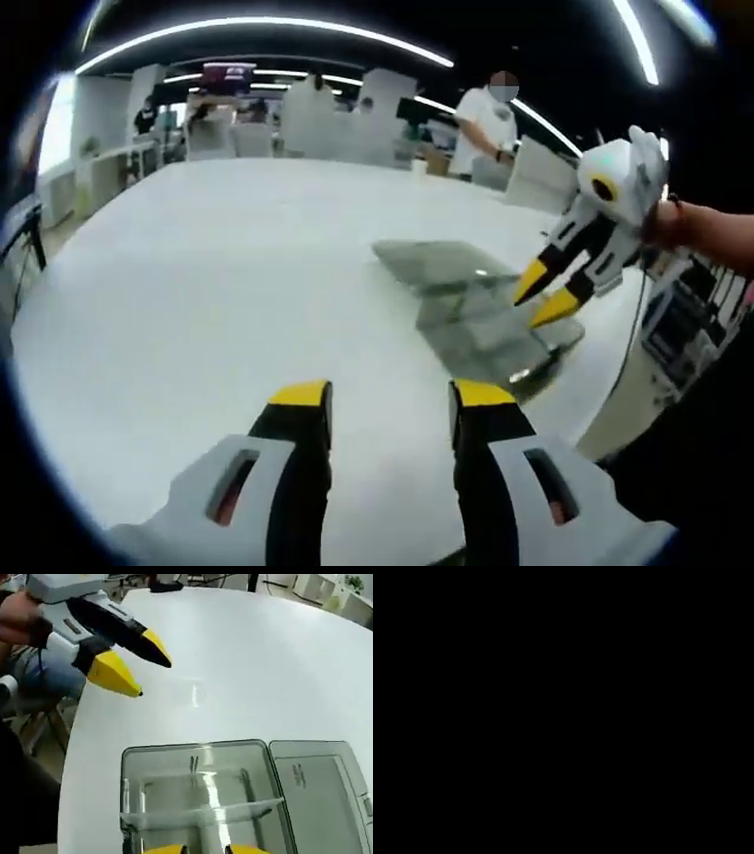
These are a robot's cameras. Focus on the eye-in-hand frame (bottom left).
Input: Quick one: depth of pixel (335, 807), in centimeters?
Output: It's 15.6 cm away.
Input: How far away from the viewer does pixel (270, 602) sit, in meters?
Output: Maybe 0.586 m.
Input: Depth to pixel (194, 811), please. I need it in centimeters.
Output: Somewhere near 12.8 cm.
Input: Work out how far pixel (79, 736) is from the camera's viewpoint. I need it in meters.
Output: It's about 0.222 m away.
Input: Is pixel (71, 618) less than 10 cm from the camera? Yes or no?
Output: no
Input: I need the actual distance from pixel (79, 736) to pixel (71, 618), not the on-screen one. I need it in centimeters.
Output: I'd say 13.1 cm.
